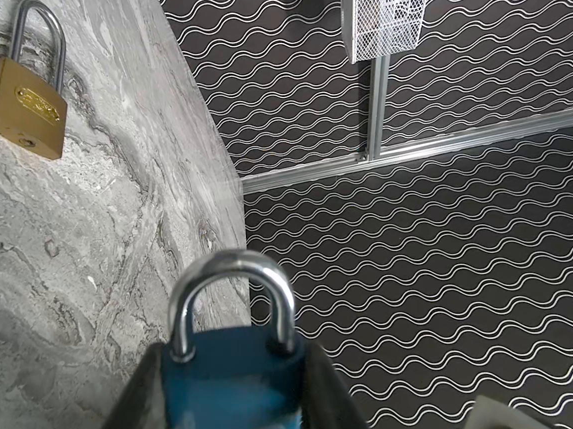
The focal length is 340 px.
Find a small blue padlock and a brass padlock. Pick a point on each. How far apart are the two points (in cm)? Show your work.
Small blue padlock: pixel (232, 372), depth: about 8.2 cm
Brass padlock: pixel (25, 106), depth: about 22.3 cm
Gap in the image plane: about 16.5 cm
Depth gap = 22.3 - 8.2 = 14.1 cm
Distance = sqrt(gap in the image plane^2 + depth gap^2) = sqrt(16.5^2 + 14.1^2) = 21.7 cm
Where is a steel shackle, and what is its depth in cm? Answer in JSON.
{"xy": [235, 261], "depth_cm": 7.7}
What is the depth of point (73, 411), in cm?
23.4
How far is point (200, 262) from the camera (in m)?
0.078
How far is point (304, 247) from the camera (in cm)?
91.3
